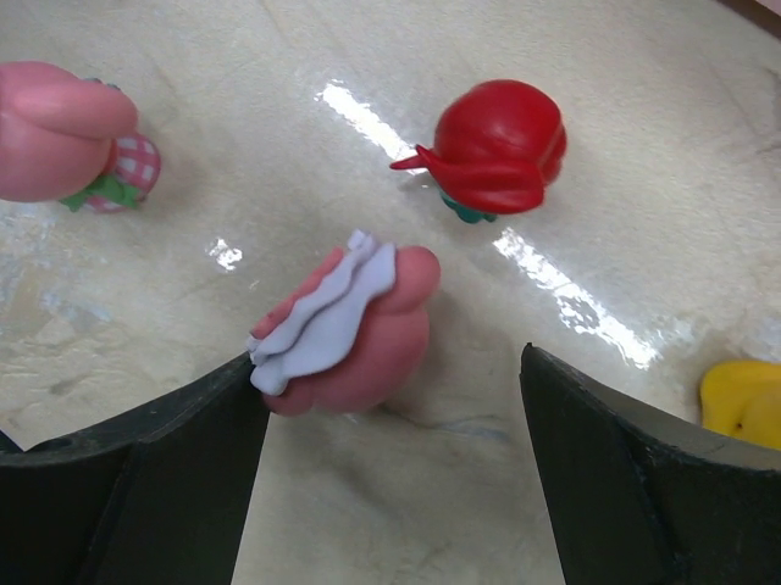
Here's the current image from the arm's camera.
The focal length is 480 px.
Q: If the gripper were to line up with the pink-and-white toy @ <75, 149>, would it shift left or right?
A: Left, that's it.
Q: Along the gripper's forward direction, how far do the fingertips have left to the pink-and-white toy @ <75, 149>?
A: Close to 0.034 m.
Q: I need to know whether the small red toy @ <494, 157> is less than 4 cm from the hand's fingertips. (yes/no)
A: No.
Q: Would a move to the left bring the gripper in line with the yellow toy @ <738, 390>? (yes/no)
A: No.
